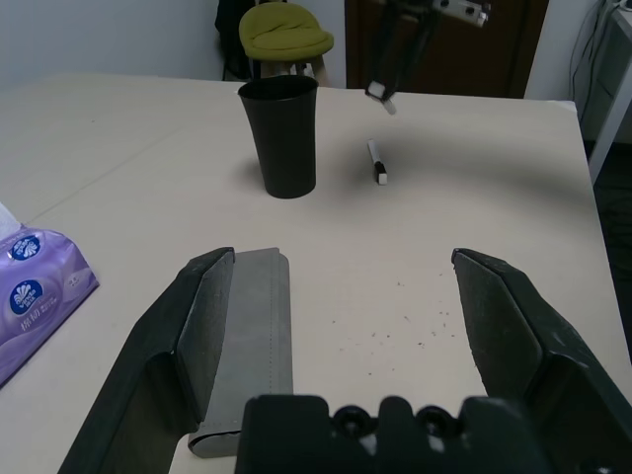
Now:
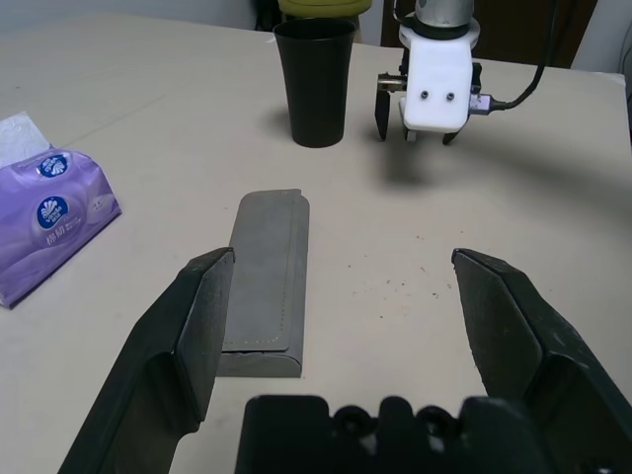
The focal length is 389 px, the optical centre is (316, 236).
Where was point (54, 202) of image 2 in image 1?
[28, 286]
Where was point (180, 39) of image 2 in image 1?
[149, 96]
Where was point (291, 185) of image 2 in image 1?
[269, 244]
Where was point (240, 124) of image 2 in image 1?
[214, 180]
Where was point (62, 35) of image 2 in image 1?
[31, 100]
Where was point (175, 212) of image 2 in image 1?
[154, 280]
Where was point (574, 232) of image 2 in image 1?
[547, 264]
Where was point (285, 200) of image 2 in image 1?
[264, 260]
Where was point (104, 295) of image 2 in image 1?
[85, 378]
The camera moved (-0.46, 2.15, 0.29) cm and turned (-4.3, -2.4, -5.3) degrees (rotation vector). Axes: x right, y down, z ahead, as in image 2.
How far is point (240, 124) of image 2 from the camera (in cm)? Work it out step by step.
In image 1: (214, 180)
Lens distortion: small
Without the rotation = (214, 180) rotated by (4.3, 2.4, 5.3) degrees = (237, 142)
Parallax in y = 142 - 124 = 18 px
Pixels from centre = 142 - 236 = -94 px
Depth = (focal length * move down - pixels from centre * move ahead) / parallax = (389 * 2.15 - (-94) * 0.29) / 18 = (836.35 - (-27.26)) / 18 = 863.61 / 18 = 48.0 cm
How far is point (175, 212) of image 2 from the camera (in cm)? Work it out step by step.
In image 1: (154, 280)
Lens distortion: small
Without the rotation = (154, 280) rotated by (4.3, 2.4, 5.3) degrees = (171, 236)
Parallax in y = 236 - 212 = 24 px
Pixels from centre = 236 - 236 = 0 px
Depth = (focal length * move down - pixels from centre * move ahead) / parallax = (389 * 2.15 - 0 * 0.29) / 24 = (836.35 - 0) / 24 = 836.35 / 24 = 34.8 cm
